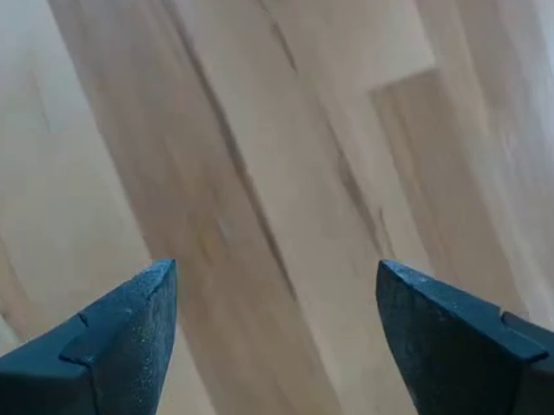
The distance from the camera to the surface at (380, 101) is one hundred seventy-one millimetres.
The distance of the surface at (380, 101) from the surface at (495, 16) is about sixty-four millimetres.
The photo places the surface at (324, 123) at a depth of one hundred sixty-five millimetres.
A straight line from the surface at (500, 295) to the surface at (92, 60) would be one hundred eighty-four millimetres long.
